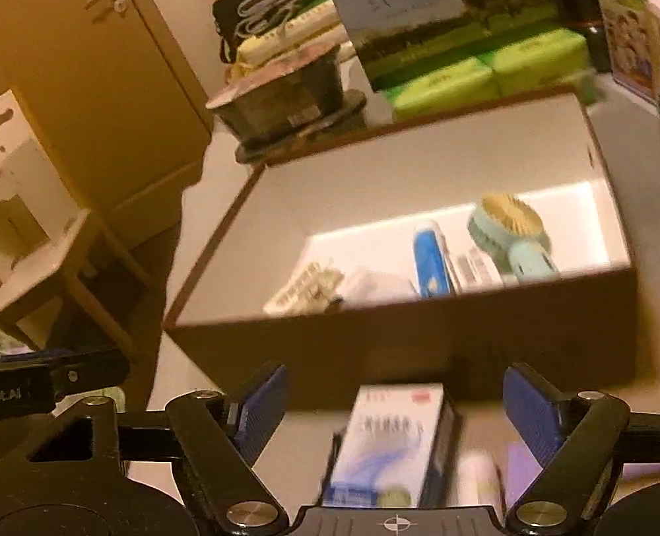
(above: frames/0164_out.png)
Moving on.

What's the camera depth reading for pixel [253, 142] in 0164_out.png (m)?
Close to 0.695 meters.
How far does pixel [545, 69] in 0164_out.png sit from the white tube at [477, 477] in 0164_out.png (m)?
Best guess: 0.485 meters.
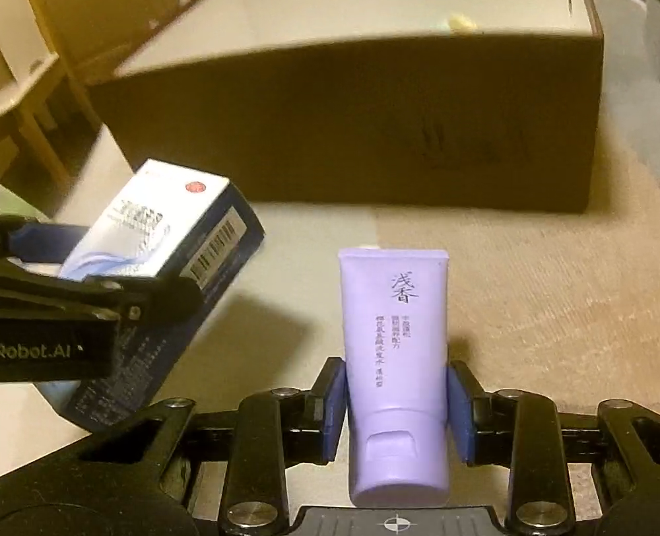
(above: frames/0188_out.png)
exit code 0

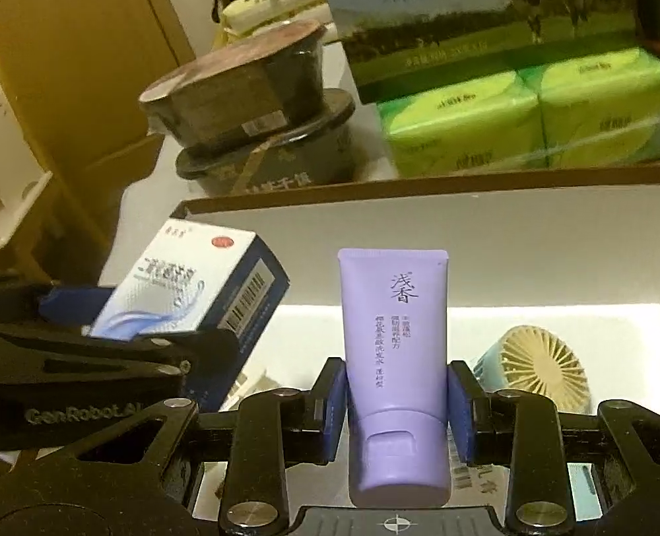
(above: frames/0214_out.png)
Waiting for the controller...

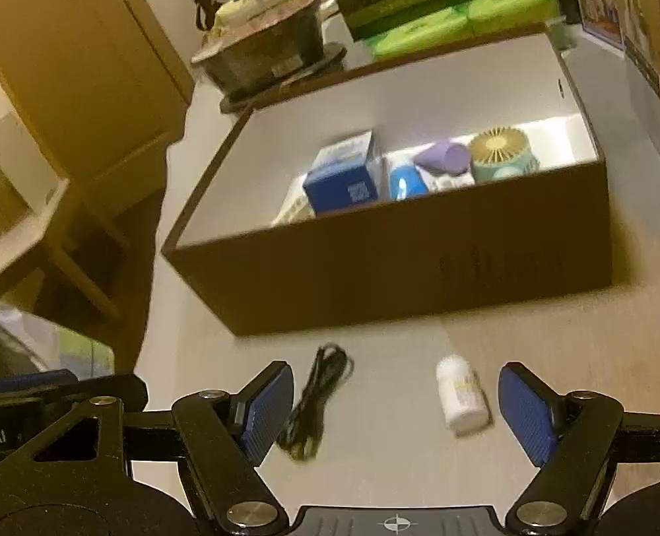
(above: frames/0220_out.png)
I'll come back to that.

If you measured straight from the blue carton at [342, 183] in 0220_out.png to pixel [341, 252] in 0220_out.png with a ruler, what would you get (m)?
Looks like 0.130 meters.
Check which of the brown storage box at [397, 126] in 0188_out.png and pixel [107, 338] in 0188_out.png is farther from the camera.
The brown storage box at [397, 126] in 0188_out.png is the more distant one.
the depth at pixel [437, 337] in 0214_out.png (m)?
It's roughly 0.136 meters from the lens.
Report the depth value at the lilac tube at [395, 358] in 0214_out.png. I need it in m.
Close to 0.131 meters.
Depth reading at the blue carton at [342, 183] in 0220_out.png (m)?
The camera is 0.459 meters from the blue carton at [342, 183] in 0220_out.png.
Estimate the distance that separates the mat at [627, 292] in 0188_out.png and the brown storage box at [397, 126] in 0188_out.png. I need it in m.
Roughly 0.157 meters.
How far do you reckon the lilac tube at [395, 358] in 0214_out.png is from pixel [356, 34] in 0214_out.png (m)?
It comes to 0.343 meters.
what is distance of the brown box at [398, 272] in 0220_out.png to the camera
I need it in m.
It's roughly 0.353 meters from the lens.
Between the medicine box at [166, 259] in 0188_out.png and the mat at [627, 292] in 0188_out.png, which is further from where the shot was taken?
Probably the mat.
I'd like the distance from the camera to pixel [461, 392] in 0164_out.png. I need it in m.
It's about 0.334 meters away.
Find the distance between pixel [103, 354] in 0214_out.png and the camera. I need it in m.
I'd say 0.135 meters.
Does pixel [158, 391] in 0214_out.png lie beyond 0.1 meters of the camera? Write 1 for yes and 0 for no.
1
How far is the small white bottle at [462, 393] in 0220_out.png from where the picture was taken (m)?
The small white bottle at [462, 393] in 0220_out.png sits about 0.298 meters away.
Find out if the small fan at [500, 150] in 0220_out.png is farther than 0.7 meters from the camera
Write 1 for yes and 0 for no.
0
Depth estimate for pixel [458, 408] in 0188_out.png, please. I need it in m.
Depth: 0.112 meters.
